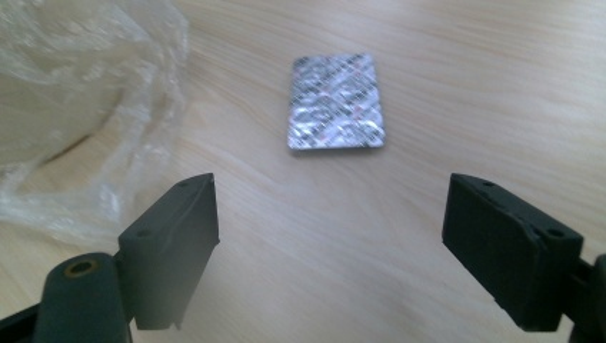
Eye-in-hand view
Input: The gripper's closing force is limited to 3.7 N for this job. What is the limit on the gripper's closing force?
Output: 3.7 N
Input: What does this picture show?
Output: A small silver foil pack lies on a pale wood-grain surface between two dark gripper jaws, with a crumpled clear plastic bag to the left.
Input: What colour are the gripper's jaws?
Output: Black
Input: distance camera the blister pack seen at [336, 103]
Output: 8.2 inches
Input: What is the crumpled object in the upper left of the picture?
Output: A clear plastic bag
